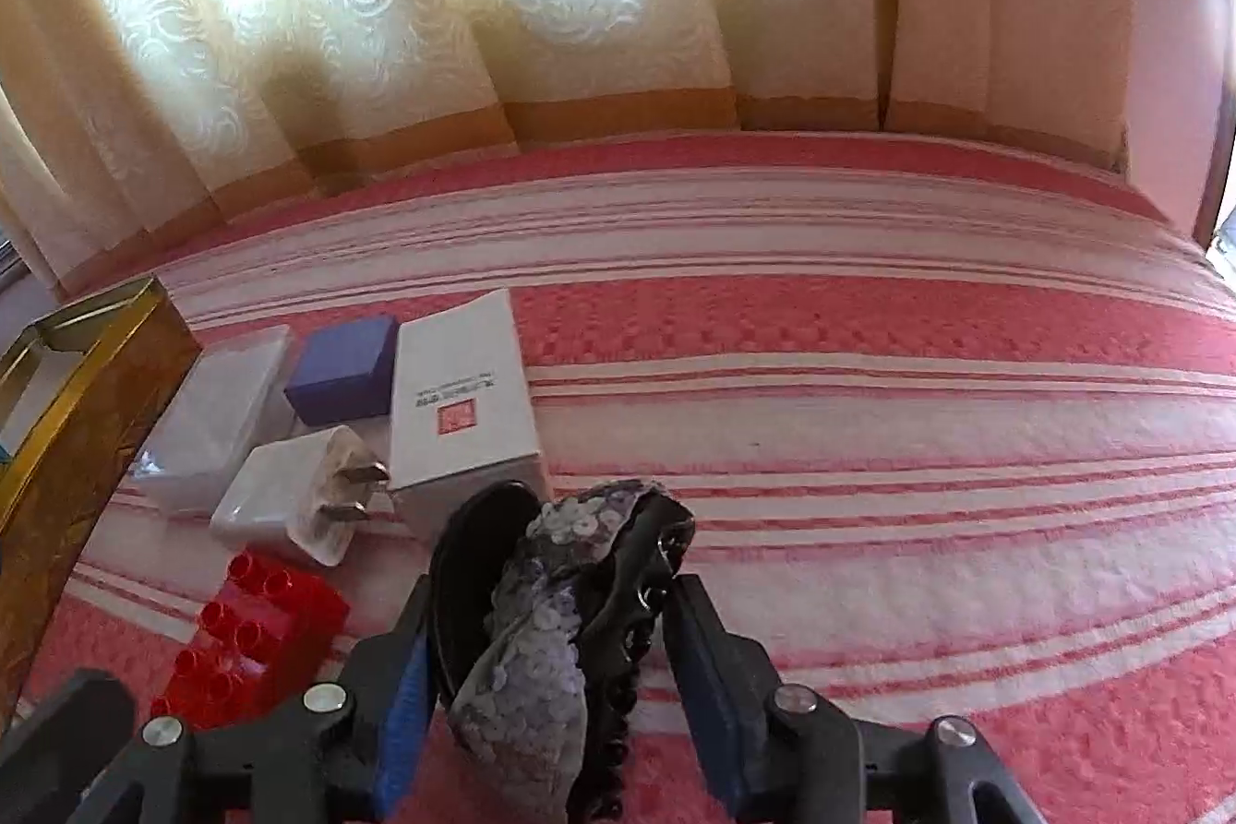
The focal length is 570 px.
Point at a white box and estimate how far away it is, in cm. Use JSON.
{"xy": [463, 429], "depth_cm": 14.6}
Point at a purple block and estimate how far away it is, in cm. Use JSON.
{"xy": [341, 379], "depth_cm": 18.5}
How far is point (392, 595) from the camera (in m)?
0.146
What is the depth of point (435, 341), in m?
0.175
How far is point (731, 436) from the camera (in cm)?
16.0
